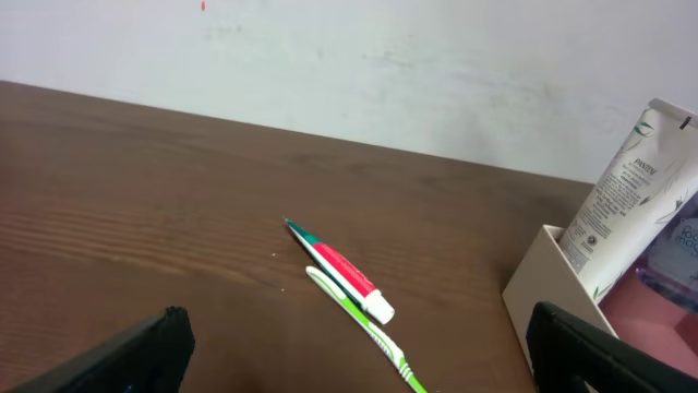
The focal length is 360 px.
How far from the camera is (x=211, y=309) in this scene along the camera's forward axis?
285 millimetres

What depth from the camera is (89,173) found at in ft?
1.34

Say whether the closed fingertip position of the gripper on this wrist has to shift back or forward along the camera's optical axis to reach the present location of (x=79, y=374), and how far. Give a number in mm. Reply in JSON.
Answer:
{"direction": "back", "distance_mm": 36}

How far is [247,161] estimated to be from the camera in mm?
499

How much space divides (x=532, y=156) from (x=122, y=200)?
0.64m

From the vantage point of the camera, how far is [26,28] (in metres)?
0.53

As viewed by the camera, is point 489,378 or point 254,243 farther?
point 254,243

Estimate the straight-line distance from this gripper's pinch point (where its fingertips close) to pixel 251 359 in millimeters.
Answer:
195

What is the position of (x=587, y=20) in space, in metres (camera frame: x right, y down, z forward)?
(0.353, -0.265, 0.524)

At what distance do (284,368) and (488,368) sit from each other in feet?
0.54

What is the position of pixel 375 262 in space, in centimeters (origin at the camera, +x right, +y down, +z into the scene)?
(2.5, 6.8, 37.1)

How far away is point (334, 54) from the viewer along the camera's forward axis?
0.55 m

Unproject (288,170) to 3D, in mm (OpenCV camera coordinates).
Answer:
(-89, -37, 498)

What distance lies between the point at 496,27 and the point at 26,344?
2.082 ft

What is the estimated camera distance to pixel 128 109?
0.56 metres

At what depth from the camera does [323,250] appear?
341 millimetres

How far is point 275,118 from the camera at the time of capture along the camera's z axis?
0.61 metres

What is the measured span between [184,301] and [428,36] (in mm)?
485

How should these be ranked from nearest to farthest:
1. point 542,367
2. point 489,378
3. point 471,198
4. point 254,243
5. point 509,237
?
point 542,367 < point 489,378 < point 254,243 < point 509,237 < point 471,198

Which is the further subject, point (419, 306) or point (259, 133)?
point (259, 133)

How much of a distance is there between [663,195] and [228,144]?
49.9 cm

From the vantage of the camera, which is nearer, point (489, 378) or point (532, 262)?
point (489, 378)

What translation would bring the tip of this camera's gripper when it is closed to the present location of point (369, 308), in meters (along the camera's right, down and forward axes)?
(0.016, 0.061, 0.206)

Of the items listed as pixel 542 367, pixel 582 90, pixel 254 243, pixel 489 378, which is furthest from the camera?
pixel 582 90

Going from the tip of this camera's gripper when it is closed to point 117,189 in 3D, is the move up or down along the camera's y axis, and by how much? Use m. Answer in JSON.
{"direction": "up", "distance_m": 0.042}

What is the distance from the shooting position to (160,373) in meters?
0.08
